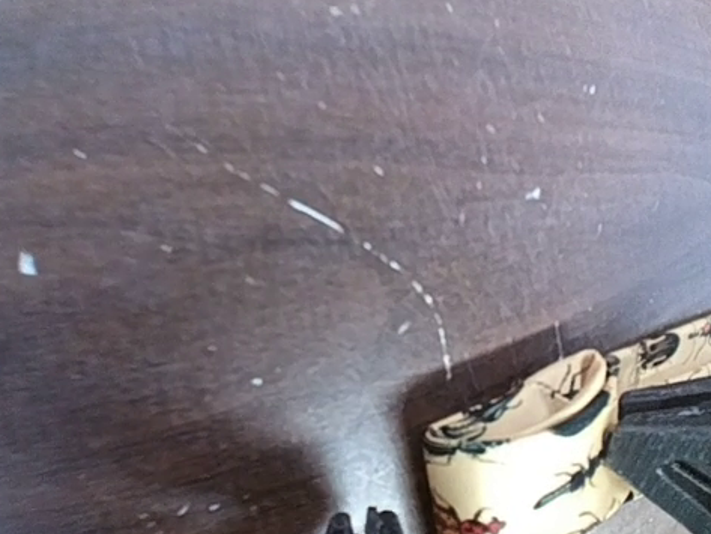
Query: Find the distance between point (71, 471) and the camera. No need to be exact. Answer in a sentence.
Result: Point (71, 471) appears at a camera distance of 0.08 m.
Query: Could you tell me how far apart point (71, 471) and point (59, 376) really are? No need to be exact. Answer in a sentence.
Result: Point (71, 471) and point (59, 376) are 0.02 m apart.
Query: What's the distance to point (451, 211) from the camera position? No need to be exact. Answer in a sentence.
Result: Seen from the camera, point (451, 211) lies at a depth of 0.12 m.
